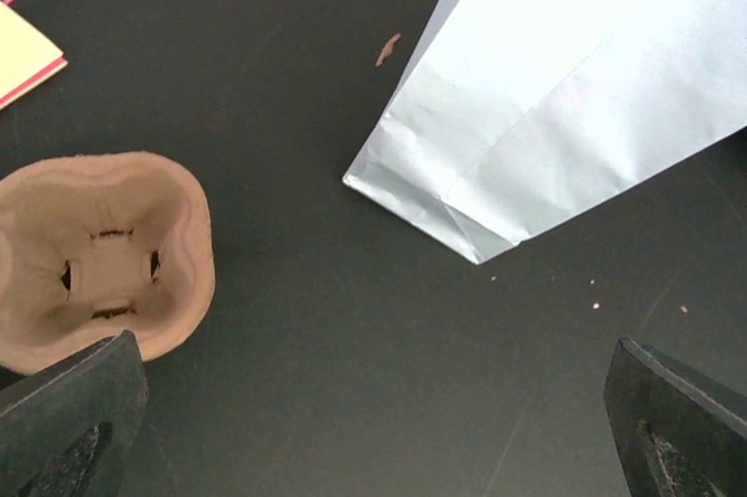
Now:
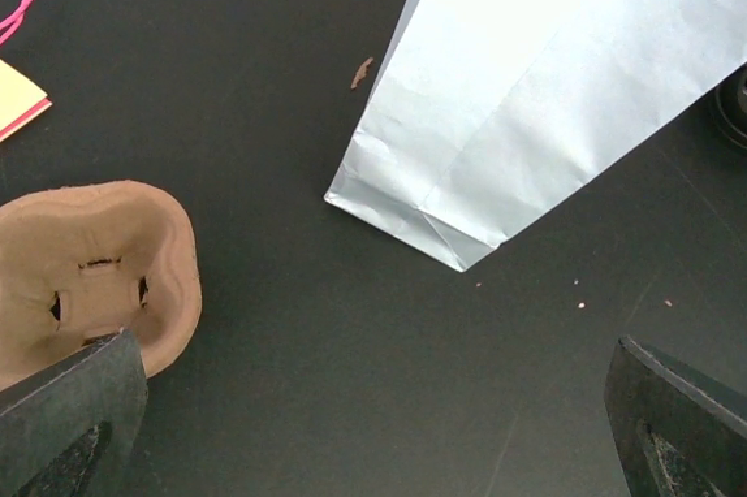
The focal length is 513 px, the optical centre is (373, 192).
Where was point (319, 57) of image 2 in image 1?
[345, 31]
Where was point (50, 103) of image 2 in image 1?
[65, 62]
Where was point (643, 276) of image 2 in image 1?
[661, 280]
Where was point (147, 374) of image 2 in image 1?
[157, 354]
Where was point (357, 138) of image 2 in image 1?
[383, 123]
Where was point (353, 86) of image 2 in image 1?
[378, 63]
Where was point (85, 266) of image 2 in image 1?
[97, 236]
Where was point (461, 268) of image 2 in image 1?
[477, 261]
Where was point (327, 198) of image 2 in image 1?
[345, 180]
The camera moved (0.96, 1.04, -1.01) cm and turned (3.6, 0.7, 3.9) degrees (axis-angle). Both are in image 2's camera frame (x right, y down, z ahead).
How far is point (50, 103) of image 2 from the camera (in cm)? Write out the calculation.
Match in image 1: (65, 62)
Lens distortion: small
Corrected for the turn = (65, 62) rotated by (-3.6, -0.7, -3.9) degrees = (53, 116)
Shift in y = 116 - 103 = 13 px
Pixels from centre = 116 - 192 = -76 px
Depth = (focal length * move down - pixels from centre * move ahead) / shift = (513 * 1.04 - (-76) * (-1.01)) / 13 = (533.52 - 76.76) / 13 = 456.76 / 13 = 35.1 cm
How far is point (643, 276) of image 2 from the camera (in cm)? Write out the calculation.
Match in image 1: (661, 280)
Lens distortion: small
Corrected for the turn = (661, 280) rotated by (-3.6, -0.7, -3.9) degrees = (663, 293)
Shift in x = 663 - 643 = 20 px
Pixels from centre = 663 - 373 = 290 px
Depth = (focal length * move right - pixels from centre * move ahead) / shift = (513 * 0.96 - 290 * (-1.01)) / 20 = (492.48 - (-292.9)) / 20 = 785.38 / 20 = 39.3 cm
